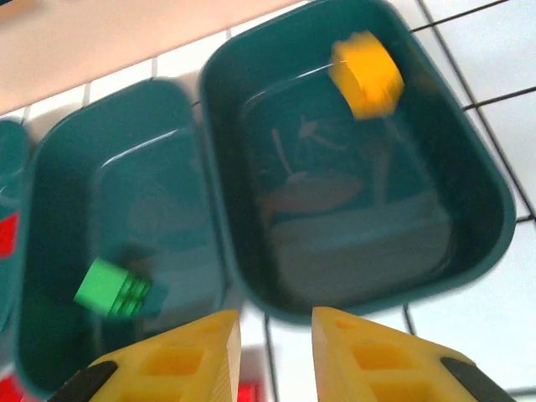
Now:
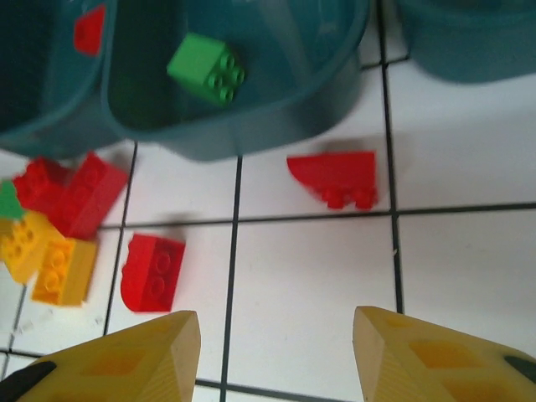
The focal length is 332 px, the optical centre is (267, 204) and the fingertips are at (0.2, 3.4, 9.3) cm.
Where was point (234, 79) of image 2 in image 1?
[140, 294]
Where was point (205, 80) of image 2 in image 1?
[111, 308]
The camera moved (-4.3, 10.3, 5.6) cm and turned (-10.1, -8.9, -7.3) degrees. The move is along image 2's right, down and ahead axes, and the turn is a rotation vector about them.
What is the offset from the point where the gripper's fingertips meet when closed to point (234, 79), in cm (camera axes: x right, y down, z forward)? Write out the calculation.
Same point in image 1: (140, 294)
Lens distortion: small
With the camera's turn undone = (140, 294) rotated by (10.1, 8.9, 7.3) degrees = (193, 218)
Disparity in y = 218 - 79 = 139 px
Pixels from centre = 218 - 204 = 14 px
Depth = (focal length × move down - pixels from centre × move ahead) / disparity = (332 × 10.3 - 14 × 5.6) / 139 = (3419.6 - 78.4) / 139 = 3341.2 / 139 = 24.0 cm
Right of the camera = (x - centre x) × depth / focal length = (234 - 267) × 24.0 / 332 = -2.4 cm
Down from the camera = (y - centre y) × depth / focal length = (79 - 204) × 24.0 / 332 = -9.0 cm
Offset = (right, down, depth) - fingertips = (-2.4, -9.0, 24.0) - (0.2, 3.4, 9.3) = (-2.6, -12.4, 14.7) cm
If I closed now, would that point be between the fingertips? no
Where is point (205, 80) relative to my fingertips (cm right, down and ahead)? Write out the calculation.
Same point in image 1: (111, 308)
Lens distortion: small
With the camera's turn undone = (111, 308) rotated by (10.1, 8.9, 7.3) degrees = (167, 227)
Disparity in y = 227 - 80 = 147 px
Pixels from centre = 227 - 204 = 23 px
Depth = (focal length × move down - pixels from centre × move ahead) / disparity = (332 × 10.3 - 23 × 5.6) / 147 = (3419.6 - 128.8) / 147 = 3290.8 / 147 = 22.4 cm
Right of the camera = (x - centre x) × depth / focal length = (205 - 267) × 22.4 / 332 = -4.2 cm
Down from the camera = (y - centre y) × depth / focal length = (80 - 204) × 22.4 / 332 = -8.4 cm
Offset = (right, down, depth) - fingertips = (-4.2, -8.4, 22.4) - (0.2, 3.4, 9.3) = (-4.4, -11.8, 13.1) cm
If I closed now, would that point be between the fingertips? no
